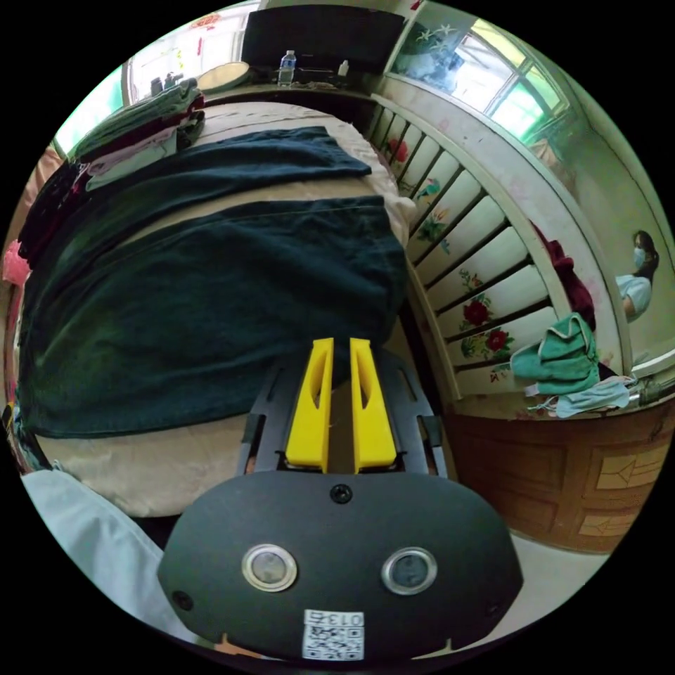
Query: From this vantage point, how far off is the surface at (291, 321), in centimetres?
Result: 22.6 cm
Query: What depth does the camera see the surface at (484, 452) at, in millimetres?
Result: 812 mm
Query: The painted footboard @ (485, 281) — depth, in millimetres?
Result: 555 mm
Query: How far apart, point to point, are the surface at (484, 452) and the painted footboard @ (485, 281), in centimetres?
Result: 90.7 cm
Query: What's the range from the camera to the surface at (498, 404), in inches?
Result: 25.2 in
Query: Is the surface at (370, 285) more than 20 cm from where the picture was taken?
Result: Yes
